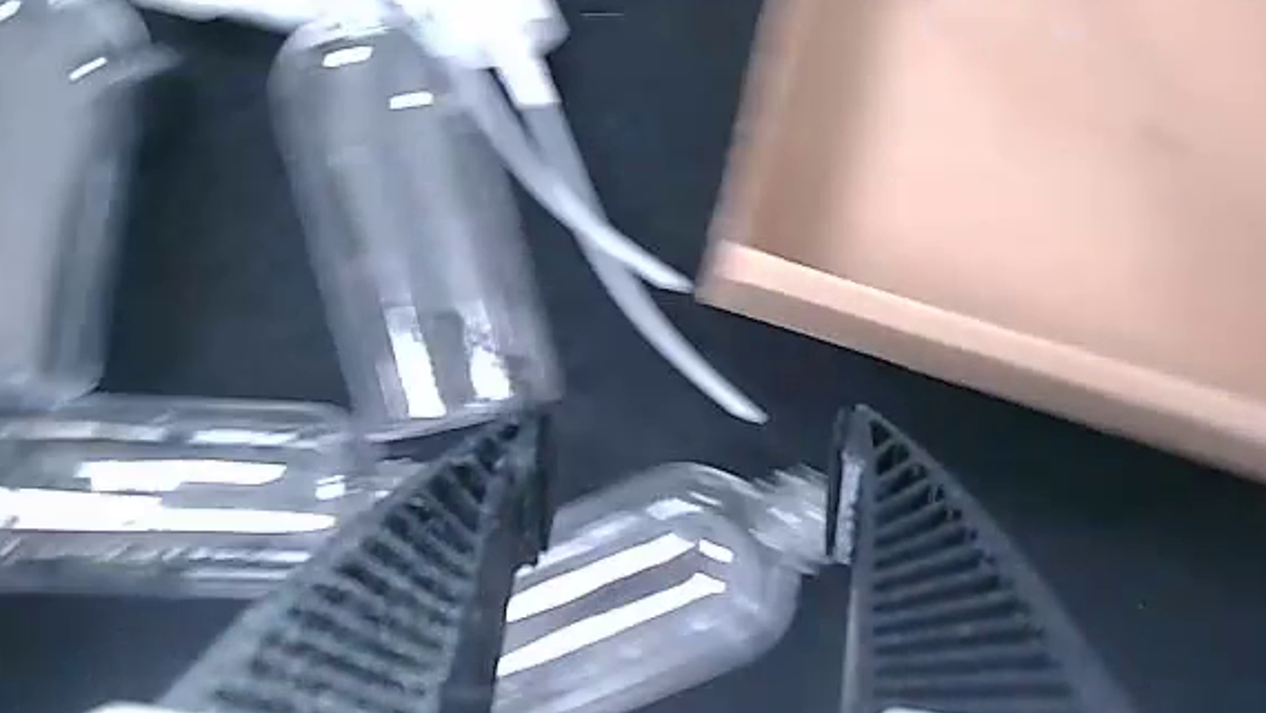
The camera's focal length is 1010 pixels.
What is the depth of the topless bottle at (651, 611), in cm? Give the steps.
Actual size ≈ 4.8 cm
Endpoints: (603, 489), (682, 689)
Apparent size = √((682 - 603)² + (689 - 489)²) = 215 px
Depth = focal length · actual size / apparent size = 1010 · 4.8 / 215 = 22.5 cm
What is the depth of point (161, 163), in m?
0.243
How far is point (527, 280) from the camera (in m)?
0.238
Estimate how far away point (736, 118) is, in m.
0.245
